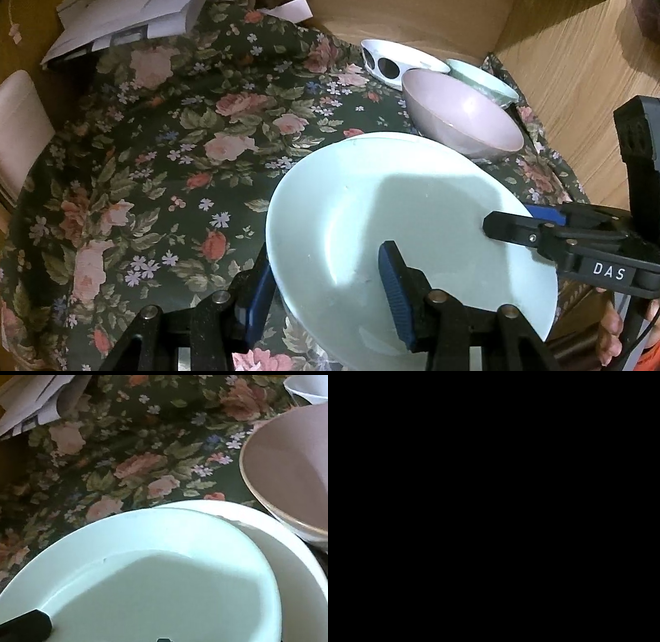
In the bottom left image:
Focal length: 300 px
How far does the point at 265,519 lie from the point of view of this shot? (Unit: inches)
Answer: 6.6 in
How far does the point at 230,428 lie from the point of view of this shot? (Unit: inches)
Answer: 12.9 in
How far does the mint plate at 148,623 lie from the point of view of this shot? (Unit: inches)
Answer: 5.5 in
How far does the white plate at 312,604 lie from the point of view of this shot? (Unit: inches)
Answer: 4.6 in
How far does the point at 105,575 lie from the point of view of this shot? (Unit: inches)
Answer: 7.1 in
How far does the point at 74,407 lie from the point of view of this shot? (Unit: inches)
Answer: 14.3 in
